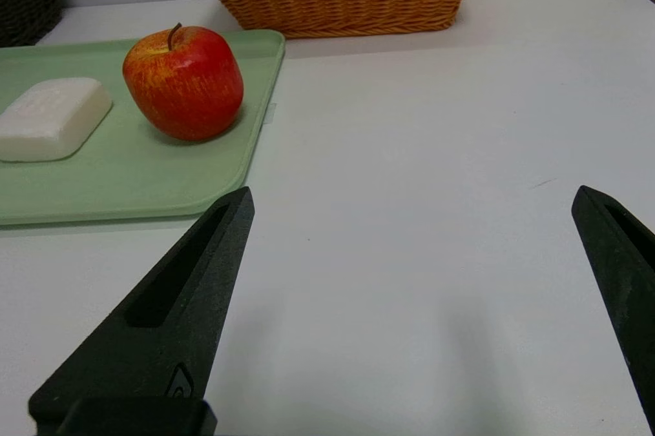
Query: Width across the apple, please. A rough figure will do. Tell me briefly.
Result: Something like 7 centimetres.
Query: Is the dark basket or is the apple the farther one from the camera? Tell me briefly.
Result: The dark basket lies farther out.
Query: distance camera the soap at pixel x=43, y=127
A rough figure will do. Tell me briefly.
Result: The soap at pixel x=43, y=127 sits about 31 centimetres away.
